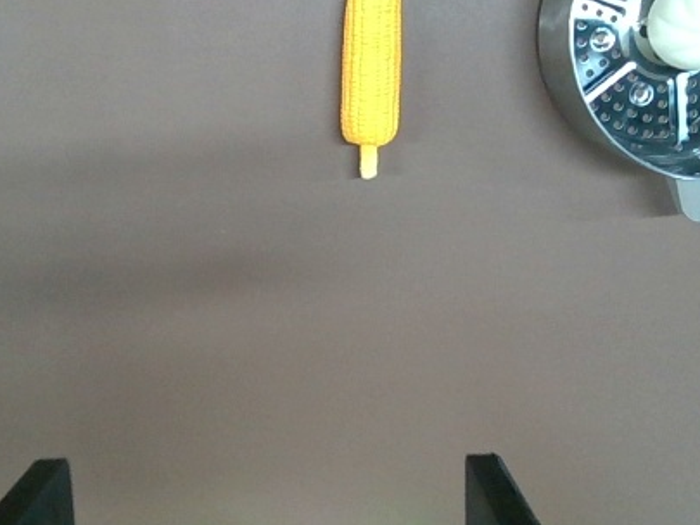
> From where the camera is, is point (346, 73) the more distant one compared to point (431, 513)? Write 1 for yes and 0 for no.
0
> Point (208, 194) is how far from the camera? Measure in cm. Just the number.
59.5
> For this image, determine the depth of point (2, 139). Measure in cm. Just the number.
57.3
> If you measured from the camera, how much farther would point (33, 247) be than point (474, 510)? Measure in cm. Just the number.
45.9
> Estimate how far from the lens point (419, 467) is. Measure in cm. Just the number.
68.9
